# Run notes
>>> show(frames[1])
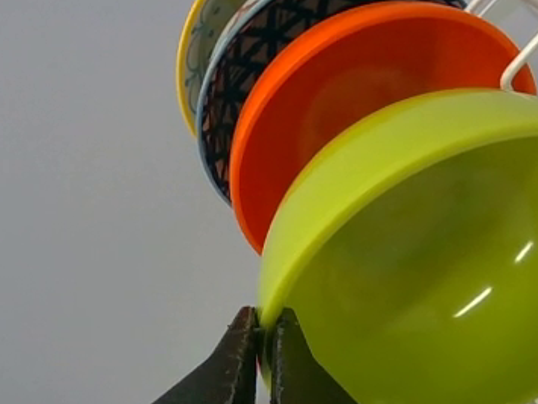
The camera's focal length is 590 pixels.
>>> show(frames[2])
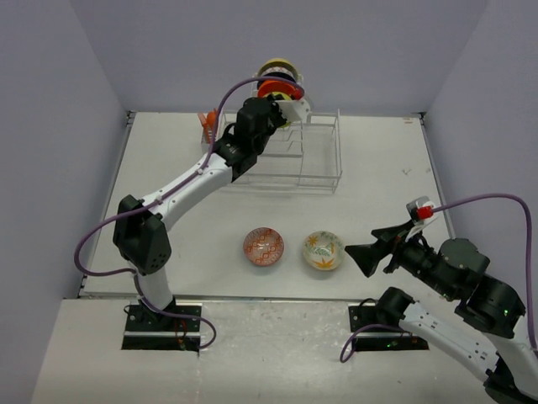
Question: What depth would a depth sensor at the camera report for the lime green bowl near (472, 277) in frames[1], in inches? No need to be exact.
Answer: Around 7 in.

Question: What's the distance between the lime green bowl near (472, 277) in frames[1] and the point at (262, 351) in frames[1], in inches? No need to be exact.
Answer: Estimated: 3 in.

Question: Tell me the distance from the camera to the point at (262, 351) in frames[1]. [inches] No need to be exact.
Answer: Roughly 5 in.

